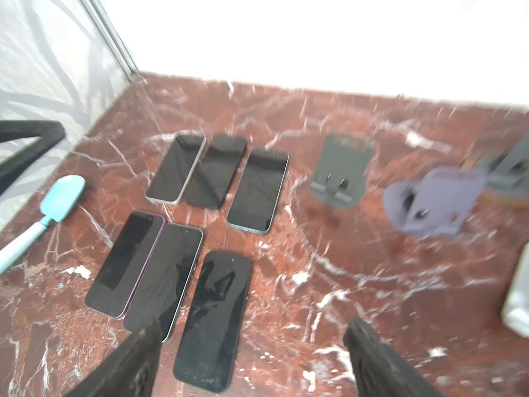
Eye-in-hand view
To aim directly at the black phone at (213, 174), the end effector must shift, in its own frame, down.
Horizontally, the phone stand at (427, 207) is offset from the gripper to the right.
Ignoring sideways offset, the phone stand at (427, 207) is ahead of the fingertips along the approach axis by 16.9 cm.
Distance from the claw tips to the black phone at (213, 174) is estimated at 32.5 cm.
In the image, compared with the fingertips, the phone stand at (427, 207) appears higher.
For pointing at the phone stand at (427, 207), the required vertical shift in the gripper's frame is down.
